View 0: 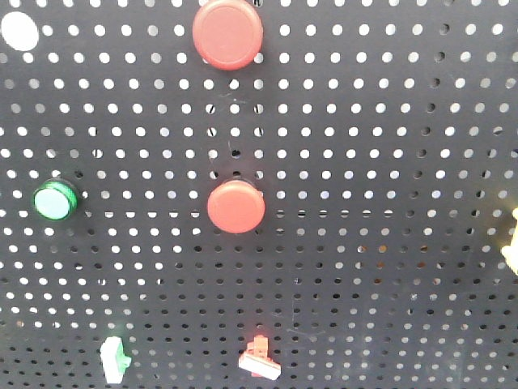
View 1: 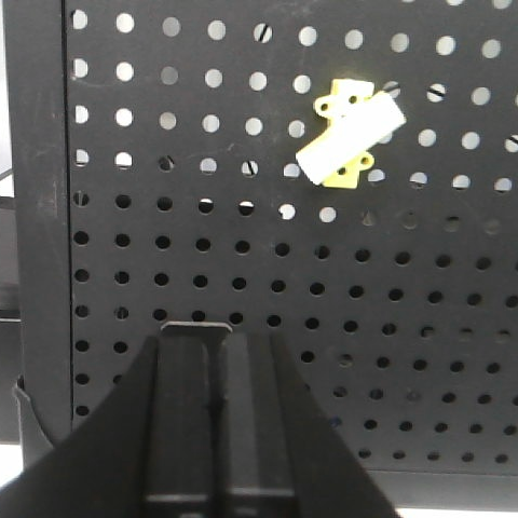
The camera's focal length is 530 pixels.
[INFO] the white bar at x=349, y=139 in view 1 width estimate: 1.4 centimeters.
